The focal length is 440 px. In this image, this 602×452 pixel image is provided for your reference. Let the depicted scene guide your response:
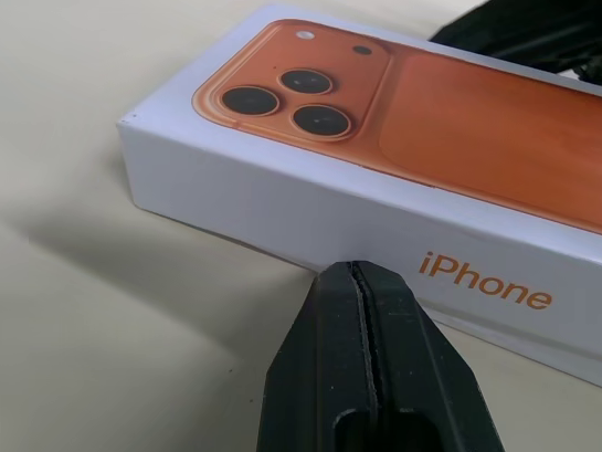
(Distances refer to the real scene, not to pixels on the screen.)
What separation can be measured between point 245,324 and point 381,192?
0.044 metres

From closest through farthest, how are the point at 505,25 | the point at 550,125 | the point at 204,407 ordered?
1. the point at 204,407
2. the point at 550,125
3. the point at 505,25

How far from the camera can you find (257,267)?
112mm

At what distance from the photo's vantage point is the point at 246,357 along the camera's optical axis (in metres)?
0.097

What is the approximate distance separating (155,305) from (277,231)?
33 millimetres

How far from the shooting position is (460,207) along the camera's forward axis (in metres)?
0.087

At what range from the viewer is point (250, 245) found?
0.376 ft

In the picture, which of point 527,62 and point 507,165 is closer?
point 507,165

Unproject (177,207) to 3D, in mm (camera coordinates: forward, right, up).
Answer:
(111, -31, 5)

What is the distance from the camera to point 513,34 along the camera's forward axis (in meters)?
0.154

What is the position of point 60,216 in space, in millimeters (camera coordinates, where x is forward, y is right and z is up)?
(114, -62, 3)

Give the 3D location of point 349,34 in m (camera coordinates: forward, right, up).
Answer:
(0.146, 0.016, 0.064)

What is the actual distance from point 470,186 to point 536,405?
0.053m

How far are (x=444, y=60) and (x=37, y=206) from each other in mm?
128

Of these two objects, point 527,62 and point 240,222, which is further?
point 527,62

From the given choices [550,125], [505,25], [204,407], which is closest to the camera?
[204,407]

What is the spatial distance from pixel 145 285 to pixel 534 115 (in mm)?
114

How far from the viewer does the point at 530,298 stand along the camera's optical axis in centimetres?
9.0

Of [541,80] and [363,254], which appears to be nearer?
[363,254]

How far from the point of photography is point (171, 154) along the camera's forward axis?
0.321 feet

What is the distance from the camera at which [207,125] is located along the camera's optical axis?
98 mm

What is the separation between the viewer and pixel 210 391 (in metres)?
0.090
